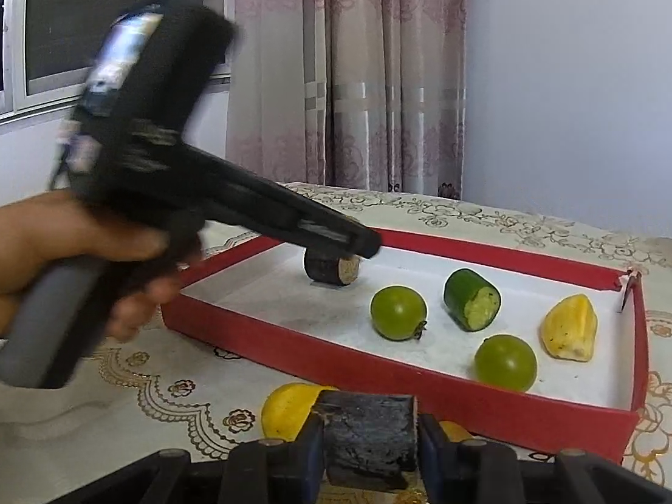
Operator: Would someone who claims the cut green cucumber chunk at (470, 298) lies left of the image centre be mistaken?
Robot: yes
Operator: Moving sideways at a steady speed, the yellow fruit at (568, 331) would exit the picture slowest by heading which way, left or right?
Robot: left
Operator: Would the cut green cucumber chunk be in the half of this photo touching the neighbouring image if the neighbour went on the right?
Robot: yes
